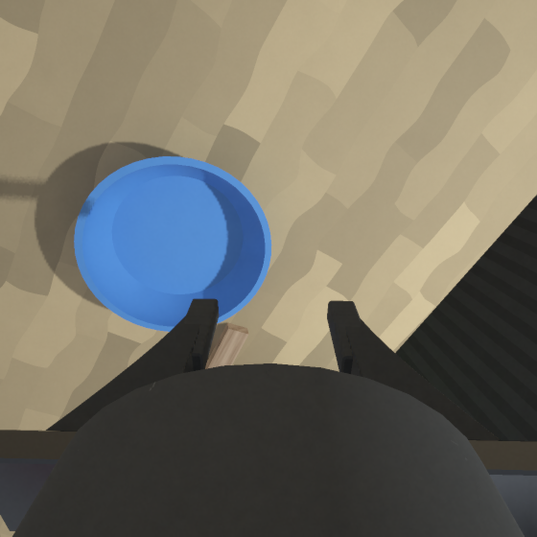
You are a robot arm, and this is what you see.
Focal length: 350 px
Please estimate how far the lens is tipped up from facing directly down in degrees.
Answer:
29 deg
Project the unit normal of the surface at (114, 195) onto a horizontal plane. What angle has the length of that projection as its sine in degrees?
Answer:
61 deg
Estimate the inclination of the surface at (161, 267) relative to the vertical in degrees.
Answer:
90 deg
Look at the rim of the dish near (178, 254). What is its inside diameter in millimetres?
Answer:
95 mm
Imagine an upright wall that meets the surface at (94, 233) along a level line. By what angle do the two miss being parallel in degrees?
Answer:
25 deg
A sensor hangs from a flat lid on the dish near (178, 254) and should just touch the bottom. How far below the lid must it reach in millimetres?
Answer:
21 mm
